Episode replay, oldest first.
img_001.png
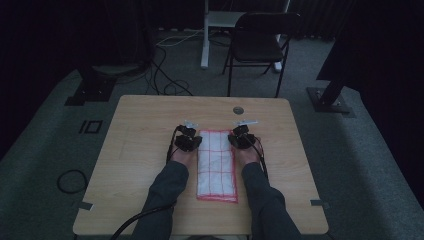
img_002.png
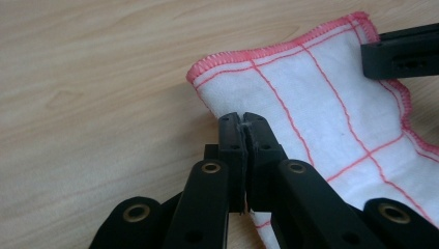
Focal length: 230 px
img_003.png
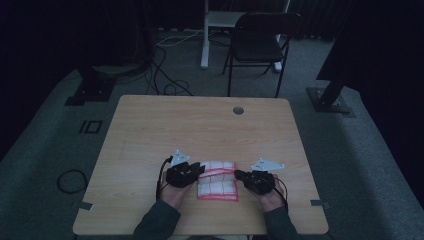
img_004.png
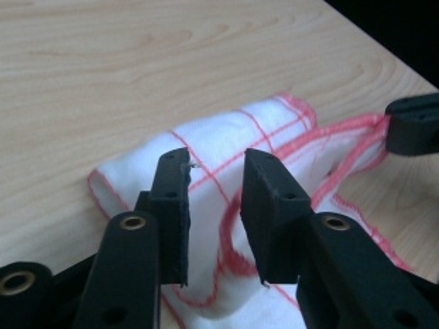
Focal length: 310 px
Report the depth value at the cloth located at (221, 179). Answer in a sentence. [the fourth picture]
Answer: Seen from the camera, the cloth located at (221, 179) lies at a depth of 0.152 metres.
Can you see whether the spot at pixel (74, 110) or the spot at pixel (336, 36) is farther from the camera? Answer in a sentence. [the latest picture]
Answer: Of the spot at pixel (74, 110) and the spot at pixel (336, 36), the more distant from the viewpoint is the spot at pixel (336, 36).
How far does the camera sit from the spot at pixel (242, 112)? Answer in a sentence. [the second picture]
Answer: In camera coordinates, the spot at pixel (242, 112) has a depth of 0.111 metres.
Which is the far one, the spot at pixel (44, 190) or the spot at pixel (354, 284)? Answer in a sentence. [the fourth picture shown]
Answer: Between the spot at pixel (44, 190) and the spot at pixel (354, 284), the more distant from the lens is the spot at pixel (44, 190).
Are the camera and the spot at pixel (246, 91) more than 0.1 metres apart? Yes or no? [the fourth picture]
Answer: yes
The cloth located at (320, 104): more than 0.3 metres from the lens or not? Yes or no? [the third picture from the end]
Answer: no
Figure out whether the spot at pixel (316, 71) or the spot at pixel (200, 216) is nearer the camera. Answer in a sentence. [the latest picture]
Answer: Between the spot at pixel (200, 216) and the spot at pixel (316, 71), the lens is nearest to the spot at pixel (200, 216).
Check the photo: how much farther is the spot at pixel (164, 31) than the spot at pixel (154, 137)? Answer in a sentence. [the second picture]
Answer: The depth gap between the spot at pixel (154, 137) and the farther spot at pixel (164, 31) is 0.043 metres.
